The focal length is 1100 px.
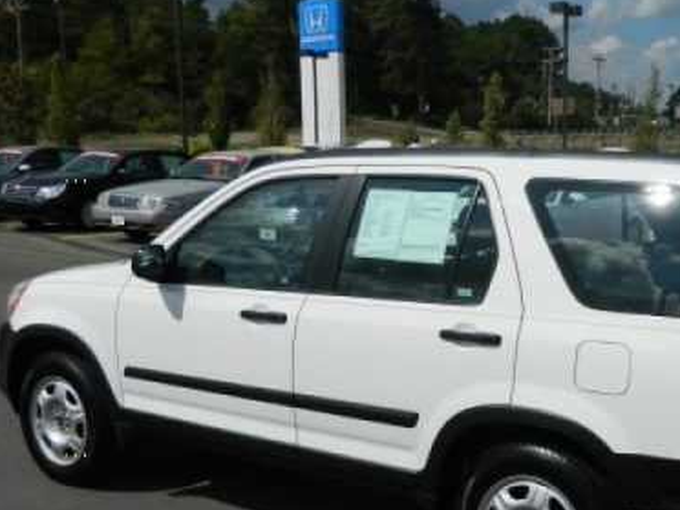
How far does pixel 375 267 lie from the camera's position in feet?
15.1

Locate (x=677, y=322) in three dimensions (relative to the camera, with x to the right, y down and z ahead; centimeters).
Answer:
(118, 23, 375)

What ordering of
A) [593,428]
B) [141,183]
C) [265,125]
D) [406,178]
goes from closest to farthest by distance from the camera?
[593,428] → [406,178] → [141,183] → [265,125]

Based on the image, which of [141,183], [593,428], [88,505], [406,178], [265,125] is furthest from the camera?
[265,125]

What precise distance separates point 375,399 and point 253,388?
0.69m

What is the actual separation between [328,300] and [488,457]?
999 mm

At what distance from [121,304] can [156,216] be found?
1349 centimetres

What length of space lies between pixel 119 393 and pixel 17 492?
0.90 m

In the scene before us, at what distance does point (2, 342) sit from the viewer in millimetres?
6116

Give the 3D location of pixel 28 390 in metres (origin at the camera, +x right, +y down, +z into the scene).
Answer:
(-1.69, 0.74, 6.08)

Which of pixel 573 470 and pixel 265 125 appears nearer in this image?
pixel 573 470

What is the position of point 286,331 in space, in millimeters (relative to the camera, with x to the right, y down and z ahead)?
(-231, 335, 4776)

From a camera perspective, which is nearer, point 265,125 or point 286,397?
point 286,397

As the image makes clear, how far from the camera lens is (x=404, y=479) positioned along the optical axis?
4444mm

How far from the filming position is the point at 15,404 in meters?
6.14

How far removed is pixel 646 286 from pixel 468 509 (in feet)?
3.73

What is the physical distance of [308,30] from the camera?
2866 centimetres

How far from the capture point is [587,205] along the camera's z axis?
4111 mm

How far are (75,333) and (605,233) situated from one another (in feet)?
9.43

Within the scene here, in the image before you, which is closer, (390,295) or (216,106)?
(390,295)

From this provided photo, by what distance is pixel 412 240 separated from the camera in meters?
4.53

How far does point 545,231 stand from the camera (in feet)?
13.6

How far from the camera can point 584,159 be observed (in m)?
4.18
